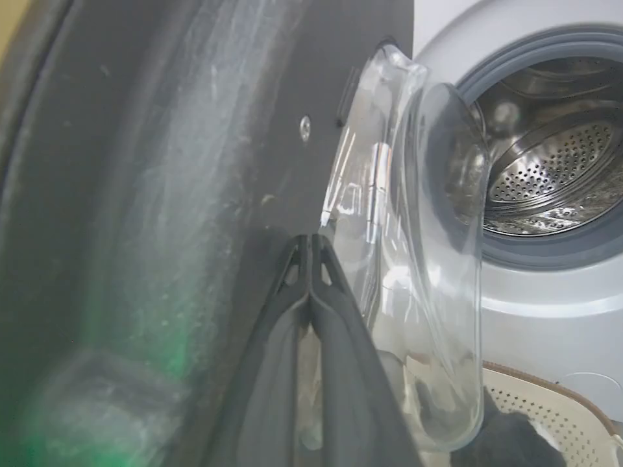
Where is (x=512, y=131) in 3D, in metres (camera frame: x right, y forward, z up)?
(0.468, 0.716, 0.239)

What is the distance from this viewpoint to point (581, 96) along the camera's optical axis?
2.025 ft

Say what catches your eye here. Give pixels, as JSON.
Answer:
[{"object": "glass bowl", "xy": [423, 260]}]

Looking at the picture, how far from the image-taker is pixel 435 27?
14.68 inches

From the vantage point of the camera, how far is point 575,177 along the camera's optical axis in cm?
66.6

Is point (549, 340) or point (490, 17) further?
point (549, 340)

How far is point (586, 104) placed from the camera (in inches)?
24.26

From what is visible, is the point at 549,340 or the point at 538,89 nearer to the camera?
the point at 549,340

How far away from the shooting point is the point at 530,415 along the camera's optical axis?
1.751 feet

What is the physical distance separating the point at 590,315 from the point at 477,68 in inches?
16.25

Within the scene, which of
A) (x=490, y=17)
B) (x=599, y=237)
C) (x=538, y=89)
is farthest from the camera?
(x=538, y=89)

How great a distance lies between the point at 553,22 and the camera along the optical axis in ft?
1.107

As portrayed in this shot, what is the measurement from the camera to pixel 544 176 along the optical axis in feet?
2.304

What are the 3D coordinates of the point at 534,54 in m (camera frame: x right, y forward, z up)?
(0.266, 0.357, 0.215)

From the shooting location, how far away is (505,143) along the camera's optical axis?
73.4cm

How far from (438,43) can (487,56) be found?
62mm

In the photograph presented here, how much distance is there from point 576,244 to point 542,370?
246 millimetres

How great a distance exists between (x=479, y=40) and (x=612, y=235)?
1.097 ft
